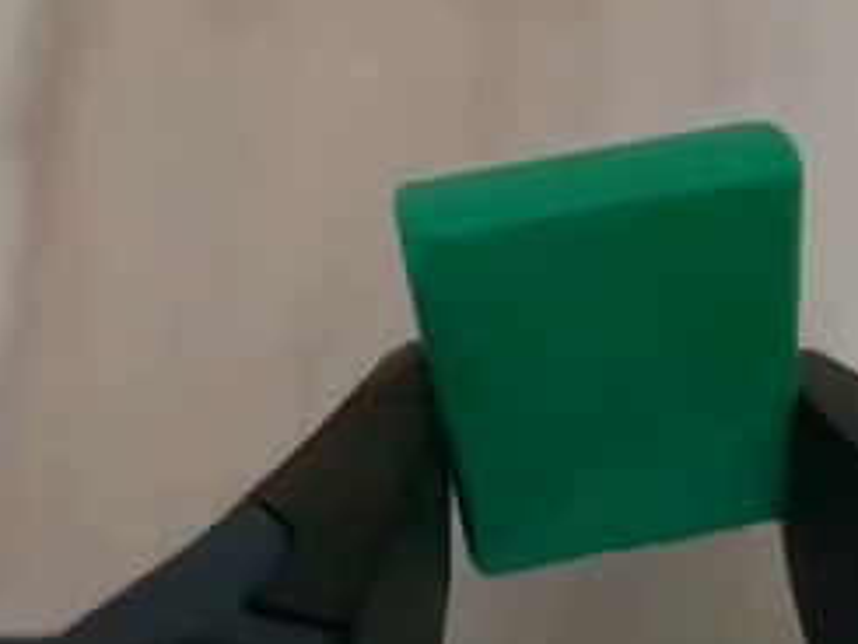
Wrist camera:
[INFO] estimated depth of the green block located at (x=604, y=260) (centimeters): 9
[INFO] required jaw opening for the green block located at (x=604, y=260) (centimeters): 3
